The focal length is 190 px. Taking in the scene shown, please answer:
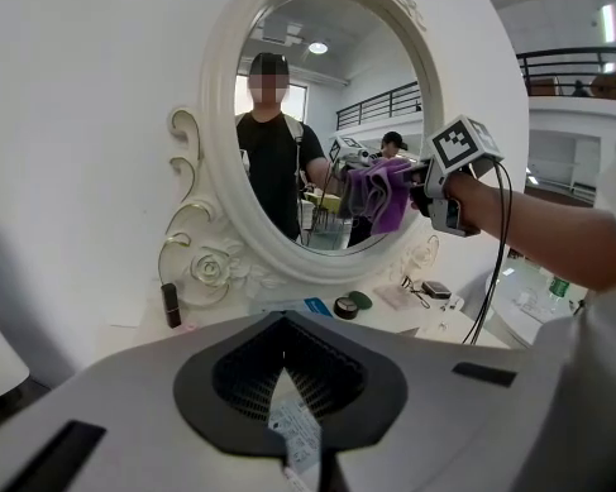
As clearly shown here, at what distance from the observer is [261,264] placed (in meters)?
0.315

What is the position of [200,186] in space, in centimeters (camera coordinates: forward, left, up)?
(22.8, 14.7, 8.0)

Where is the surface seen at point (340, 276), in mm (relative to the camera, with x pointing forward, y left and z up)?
(372, -64, -59)

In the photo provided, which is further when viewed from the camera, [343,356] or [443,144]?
[443,144]

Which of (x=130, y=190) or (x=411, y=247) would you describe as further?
(x=411, y=247)

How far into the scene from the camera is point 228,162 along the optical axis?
0.728 feet

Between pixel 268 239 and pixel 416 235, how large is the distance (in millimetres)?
355

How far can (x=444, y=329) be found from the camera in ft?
1.446

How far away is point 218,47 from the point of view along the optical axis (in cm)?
15.3

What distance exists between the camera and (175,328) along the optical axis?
0.810 ft

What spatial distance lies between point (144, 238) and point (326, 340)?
0.319 m

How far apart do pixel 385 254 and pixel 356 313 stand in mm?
140

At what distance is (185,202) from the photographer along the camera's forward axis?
228 mm

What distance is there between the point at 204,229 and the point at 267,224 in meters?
0.095

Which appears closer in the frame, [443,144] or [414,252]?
[443,144]

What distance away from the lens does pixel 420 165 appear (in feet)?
0.911

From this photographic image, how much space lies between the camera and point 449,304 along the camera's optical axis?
17.08 inches

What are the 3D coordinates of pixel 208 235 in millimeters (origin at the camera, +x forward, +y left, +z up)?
(258, 147, 13)

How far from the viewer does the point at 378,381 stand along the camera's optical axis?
0.179 feet

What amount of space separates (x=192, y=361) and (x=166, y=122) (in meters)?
0.289

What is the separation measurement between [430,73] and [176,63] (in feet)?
1.734

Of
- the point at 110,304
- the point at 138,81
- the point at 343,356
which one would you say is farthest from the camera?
the point at 110,304

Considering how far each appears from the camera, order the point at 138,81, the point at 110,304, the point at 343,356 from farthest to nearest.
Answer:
the point at 110,304 → the point at 138,81 → the point at 343,356
